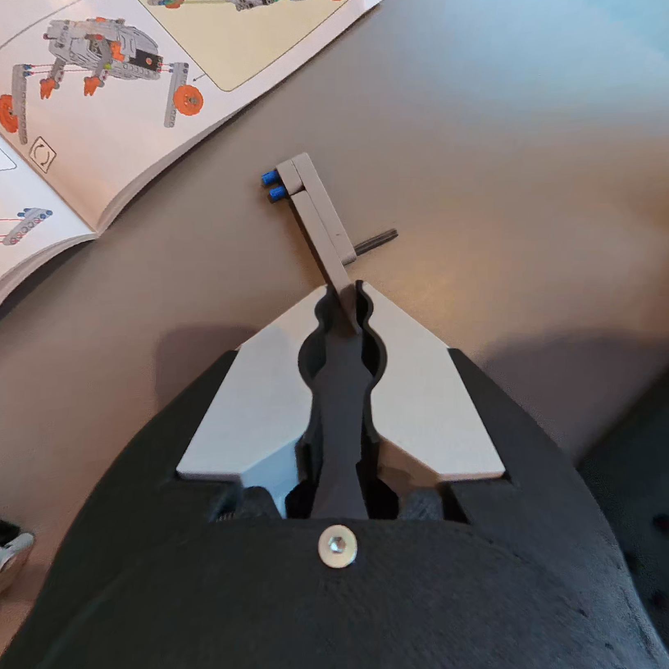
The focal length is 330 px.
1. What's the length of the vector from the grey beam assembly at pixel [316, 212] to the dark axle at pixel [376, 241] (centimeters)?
around 3.1 cm
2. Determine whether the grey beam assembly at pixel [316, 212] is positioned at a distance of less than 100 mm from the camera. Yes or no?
no
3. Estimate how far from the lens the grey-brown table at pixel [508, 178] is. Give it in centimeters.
around 15.6 cm
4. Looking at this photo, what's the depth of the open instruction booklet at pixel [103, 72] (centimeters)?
around 14.4 cm
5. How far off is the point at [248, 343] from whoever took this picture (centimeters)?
around 10.0 cm
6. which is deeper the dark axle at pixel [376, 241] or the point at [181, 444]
the dark axle at pixel [376, 241]
